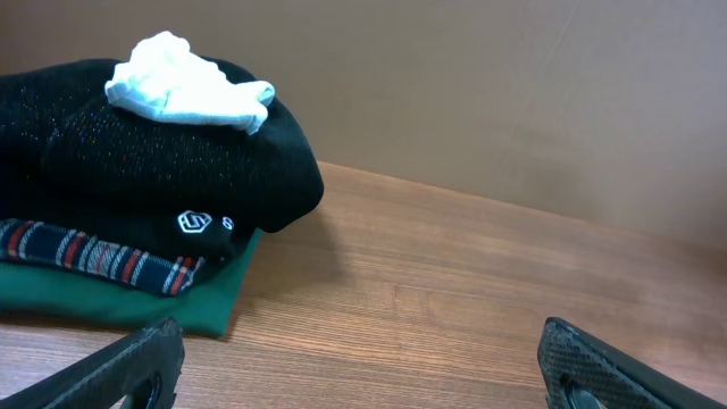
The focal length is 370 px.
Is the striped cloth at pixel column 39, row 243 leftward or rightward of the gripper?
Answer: Left.
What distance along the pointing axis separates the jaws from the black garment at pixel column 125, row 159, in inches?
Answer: 6.2 inches.
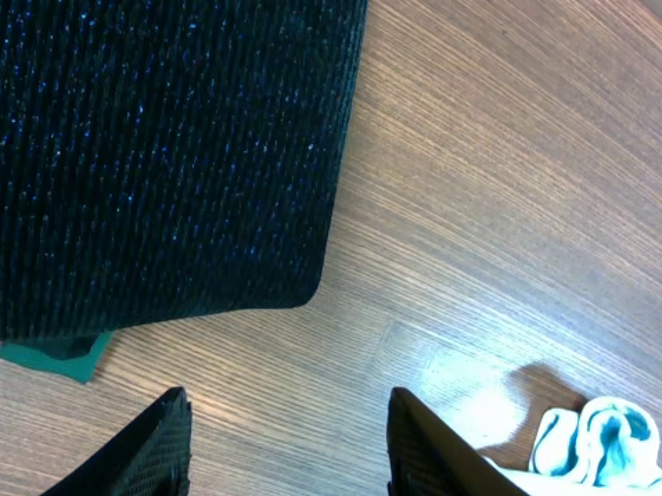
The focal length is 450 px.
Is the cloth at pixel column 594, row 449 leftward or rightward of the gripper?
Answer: Right.
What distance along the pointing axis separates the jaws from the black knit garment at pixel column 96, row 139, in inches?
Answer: 1.3 inches.
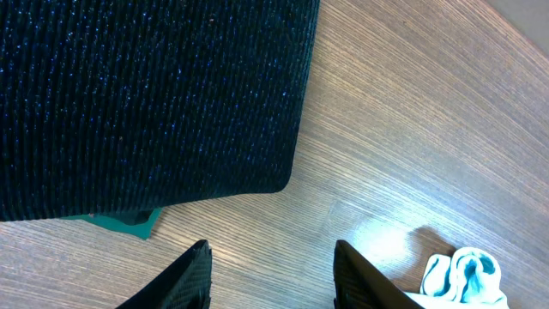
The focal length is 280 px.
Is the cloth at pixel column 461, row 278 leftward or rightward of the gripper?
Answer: Right.
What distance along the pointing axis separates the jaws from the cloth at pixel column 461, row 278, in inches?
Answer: 6.3 inches.
